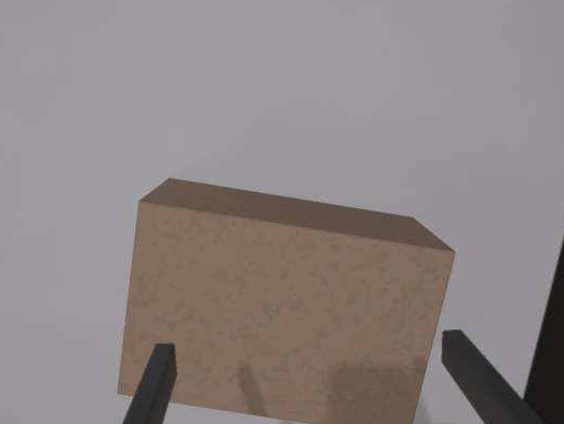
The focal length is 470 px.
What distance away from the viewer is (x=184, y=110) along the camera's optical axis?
0.799ft

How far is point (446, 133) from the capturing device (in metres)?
0.250

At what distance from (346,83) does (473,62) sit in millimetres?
65

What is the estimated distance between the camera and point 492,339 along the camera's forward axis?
27.8 cm

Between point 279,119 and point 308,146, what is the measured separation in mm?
21

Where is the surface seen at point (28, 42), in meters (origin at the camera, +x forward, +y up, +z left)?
(0.234, 0.087, 0.130)

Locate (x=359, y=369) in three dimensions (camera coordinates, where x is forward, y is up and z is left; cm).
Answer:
(21.1, -6.9, -3.4)

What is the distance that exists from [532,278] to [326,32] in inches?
6.93

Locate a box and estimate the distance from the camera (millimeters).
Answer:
[284, 305], 203 millimeters

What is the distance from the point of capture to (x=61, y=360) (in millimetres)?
275

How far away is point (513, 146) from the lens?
0.253m

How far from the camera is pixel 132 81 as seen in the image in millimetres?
240

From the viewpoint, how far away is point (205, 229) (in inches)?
7.67

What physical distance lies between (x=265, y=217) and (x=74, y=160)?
0.118 meters

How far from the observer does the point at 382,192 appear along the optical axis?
25.7cm
